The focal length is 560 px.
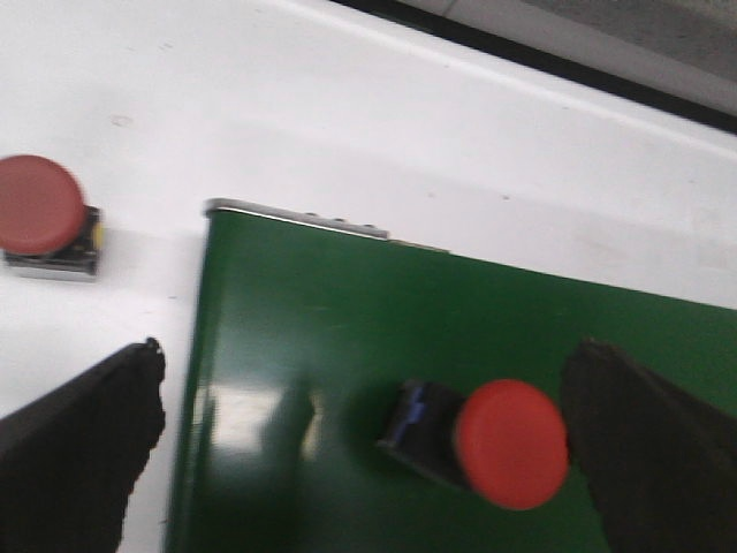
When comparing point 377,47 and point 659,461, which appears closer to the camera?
point 659,461

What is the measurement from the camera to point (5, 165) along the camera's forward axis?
21.0cm

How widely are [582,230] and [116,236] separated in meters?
0.290

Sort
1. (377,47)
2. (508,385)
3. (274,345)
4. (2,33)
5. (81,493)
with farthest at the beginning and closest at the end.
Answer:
(377,47) > (2,33) > (274,345) > (508,385) > (81,493)

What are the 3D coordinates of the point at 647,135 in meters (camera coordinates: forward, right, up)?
(0.434, 0.212, 0.088)

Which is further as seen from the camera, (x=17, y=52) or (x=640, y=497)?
(x=17, y=52)

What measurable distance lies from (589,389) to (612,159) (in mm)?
358

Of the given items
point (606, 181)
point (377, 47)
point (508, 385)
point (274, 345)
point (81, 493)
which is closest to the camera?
point (81, 493)

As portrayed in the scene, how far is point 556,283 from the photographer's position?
0.930 feet

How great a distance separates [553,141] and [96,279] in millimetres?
304

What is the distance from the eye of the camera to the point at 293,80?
1.123 ft

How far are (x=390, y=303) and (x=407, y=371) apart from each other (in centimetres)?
3.0

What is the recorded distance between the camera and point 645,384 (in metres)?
0.082

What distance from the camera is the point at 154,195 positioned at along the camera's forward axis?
11.71 inches

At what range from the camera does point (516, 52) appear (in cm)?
40.6

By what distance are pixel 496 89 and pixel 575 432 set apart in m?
0.334

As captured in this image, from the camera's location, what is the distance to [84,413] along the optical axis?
0.253ft

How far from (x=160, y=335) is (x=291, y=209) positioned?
3.82 inches

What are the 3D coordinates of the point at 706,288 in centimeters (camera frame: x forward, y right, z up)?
(41.1, 24.3, -2.7)

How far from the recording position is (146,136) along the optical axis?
304mm

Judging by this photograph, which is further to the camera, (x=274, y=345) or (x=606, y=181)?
(x=606, y=181)

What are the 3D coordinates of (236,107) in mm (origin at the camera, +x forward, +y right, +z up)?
(325, -76, 82)

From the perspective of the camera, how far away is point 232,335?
8.88 inches
